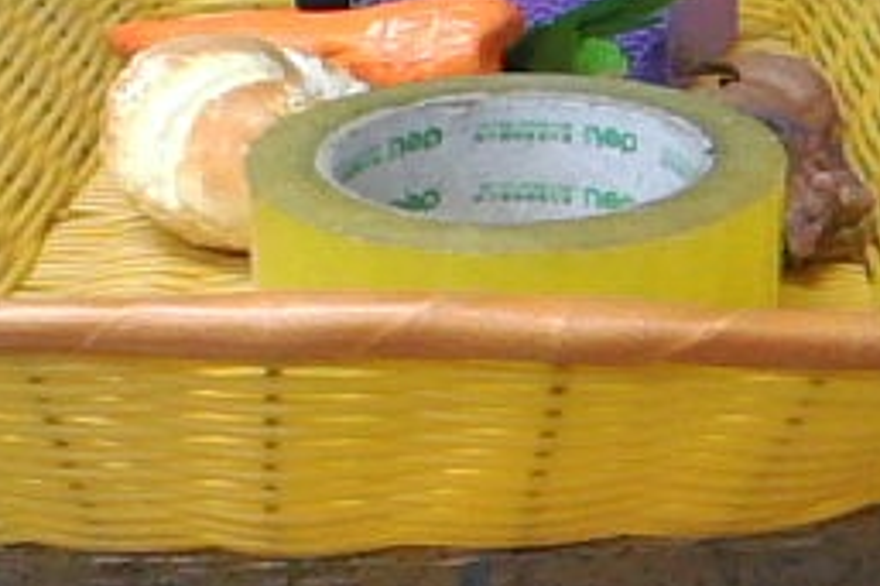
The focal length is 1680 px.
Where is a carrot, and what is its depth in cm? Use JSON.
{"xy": [436, 35], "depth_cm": 49.7}
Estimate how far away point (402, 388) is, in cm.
27.7
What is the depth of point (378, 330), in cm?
26.0
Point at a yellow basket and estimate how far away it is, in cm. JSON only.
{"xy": [87, 378], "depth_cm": 28.0}
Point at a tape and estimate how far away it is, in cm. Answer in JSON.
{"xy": [518, 183], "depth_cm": 39.0}
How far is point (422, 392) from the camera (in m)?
0.278
